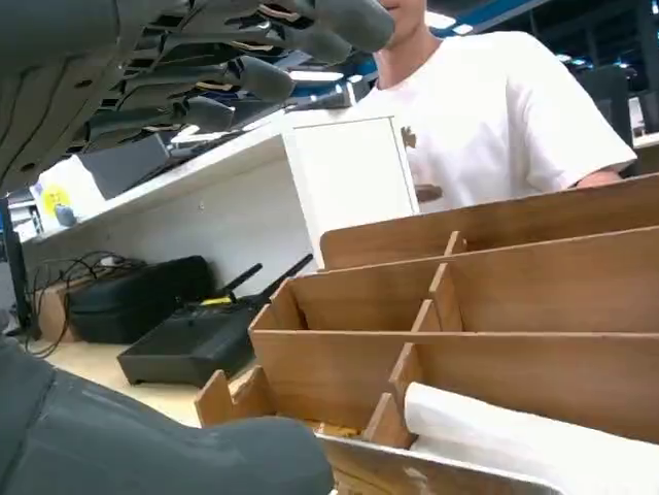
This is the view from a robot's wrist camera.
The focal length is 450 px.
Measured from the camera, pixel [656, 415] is 14.7 cm away.
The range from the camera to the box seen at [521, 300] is 20.6 cm.
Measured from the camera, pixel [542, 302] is 20.2 cm away.
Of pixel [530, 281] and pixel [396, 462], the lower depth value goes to pixel [396, 462].
